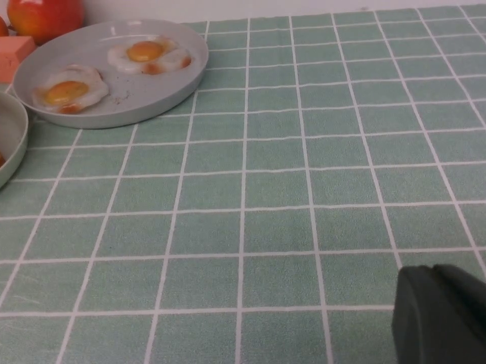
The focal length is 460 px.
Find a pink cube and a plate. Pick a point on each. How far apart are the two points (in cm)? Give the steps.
Pink cube: at (10, 49), depth ≈ 45.4 cm
Plate: at (145, 94), depth ≈ 43.3 cm
Gap in the image plane ≈ 14.5 cm
Depth gap = 45.4 − 43.3 = 2.1 cm
Total distance = √(gap in the image plane² + depth gap²) = √(14.5² + 2.1²) = 14.7 cm
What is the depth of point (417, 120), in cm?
38.0
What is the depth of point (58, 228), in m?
0.32
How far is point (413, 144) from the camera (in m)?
0.36
